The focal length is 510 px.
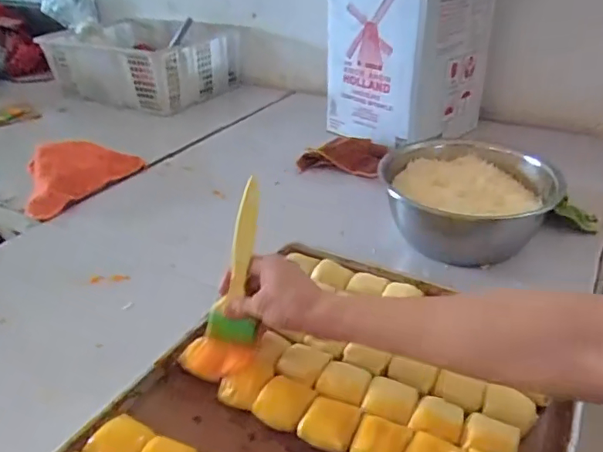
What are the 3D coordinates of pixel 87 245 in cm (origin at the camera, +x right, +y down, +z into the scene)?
(-31.6, 2.9, 75.6)

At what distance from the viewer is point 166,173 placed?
3.128 feet

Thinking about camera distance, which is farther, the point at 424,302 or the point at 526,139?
the point at 526,139

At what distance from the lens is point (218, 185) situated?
0.944 m

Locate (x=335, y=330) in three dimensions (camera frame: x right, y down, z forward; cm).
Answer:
(3.1, 9.6, 47.0)

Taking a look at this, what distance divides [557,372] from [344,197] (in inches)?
23.26

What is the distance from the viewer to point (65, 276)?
709 mm

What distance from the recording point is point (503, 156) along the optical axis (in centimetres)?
79.4

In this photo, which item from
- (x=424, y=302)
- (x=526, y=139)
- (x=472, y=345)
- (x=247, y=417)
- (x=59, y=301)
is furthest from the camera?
(x=526, y=139)

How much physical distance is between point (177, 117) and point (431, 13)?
2.203 feet

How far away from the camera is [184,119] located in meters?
1.289

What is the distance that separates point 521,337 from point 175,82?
1050mm

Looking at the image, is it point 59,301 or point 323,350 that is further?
point 59,301

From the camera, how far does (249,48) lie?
1308 millimetres

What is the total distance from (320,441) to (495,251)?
38.2 cm

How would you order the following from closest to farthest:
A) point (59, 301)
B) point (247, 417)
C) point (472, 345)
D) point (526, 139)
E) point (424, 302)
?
point (472, 345)
point (424, 302)
point (247, 417)
point (59, 301)
point (526, 139)

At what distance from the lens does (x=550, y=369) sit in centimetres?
36.4

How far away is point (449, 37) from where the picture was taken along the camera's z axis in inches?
35.54

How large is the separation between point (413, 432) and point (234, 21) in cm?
125.5

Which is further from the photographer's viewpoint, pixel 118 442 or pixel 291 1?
pixel 291 1

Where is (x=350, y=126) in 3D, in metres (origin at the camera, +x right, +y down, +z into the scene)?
(0.101, -0.207, 1.067)

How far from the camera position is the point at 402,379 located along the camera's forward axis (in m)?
0.522

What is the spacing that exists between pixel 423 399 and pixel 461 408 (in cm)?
3.6
